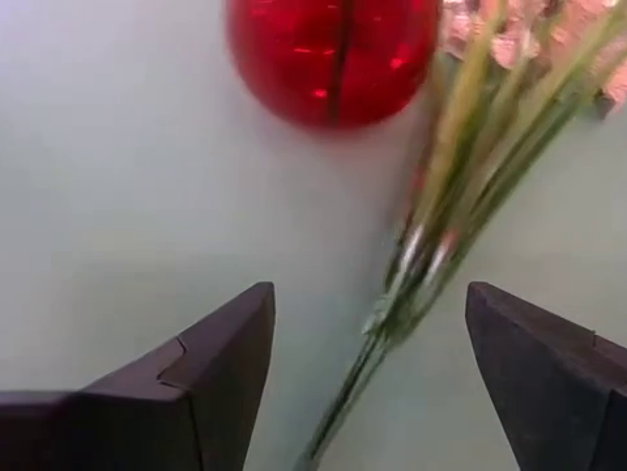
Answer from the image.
How far away does the spot at (380, 241) sit from the point where this was shot? Round it. Answer: 15 cm
How far away does the spot at (412, 264) sit from the point where this was shot? Round it. Answer: 14 cm
How far away does the spot at (464, 46) sit from the point where this was shot? Round it. Answer: 16 cm
How far away does the spot at (311, 329) sit from the point where this was shot? Round it. Answer: 14 cm
How far away does the spot at (75, 143) sit from the point where this was shot? Round it. Answer: 15 cm
How far away does the spot at (282, 64) sit from the point where this was shot? Round it. Answer: 13 cm
In this picture, how far from the camera is the spot at (97, 261)? Round it. Answer: 15 cm
